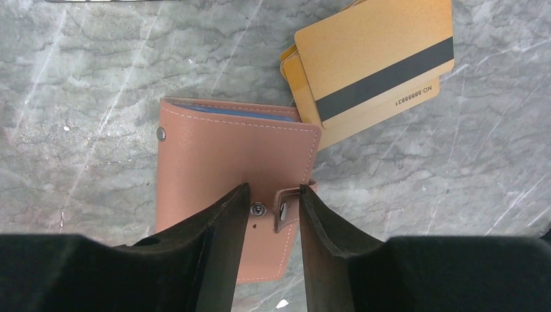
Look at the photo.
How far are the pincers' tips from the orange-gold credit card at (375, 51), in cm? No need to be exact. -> Around 9 cm to the orange-gold credit card at (375, 51).
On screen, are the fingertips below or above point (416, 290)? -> The fingertips appear above point (416, 290) in the frame.
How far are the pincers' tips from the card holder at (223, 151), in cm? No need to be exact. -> Around 3 cm to the card holder at (223, 151).
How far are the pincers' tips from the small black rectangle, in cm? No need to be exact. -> Around 8 cm to the small black rectangle.
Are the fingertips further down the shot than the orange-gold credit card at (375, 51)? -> Yes.
